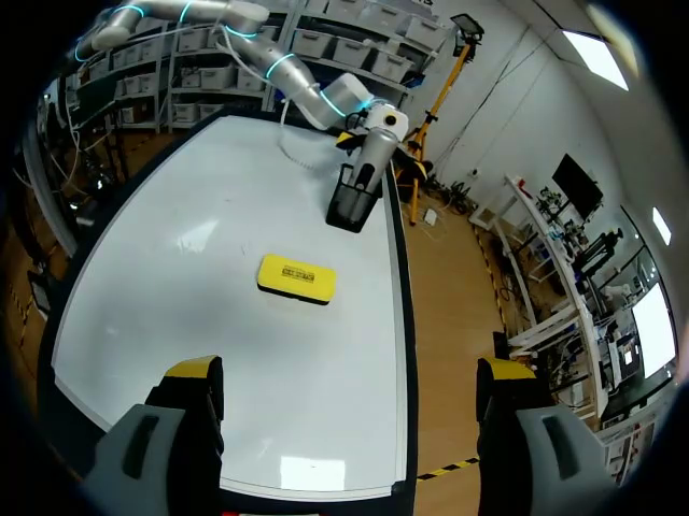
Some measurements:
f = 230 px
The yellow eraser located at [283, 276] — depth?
0.30 m
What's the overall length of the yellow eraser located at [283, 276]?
0.11 m
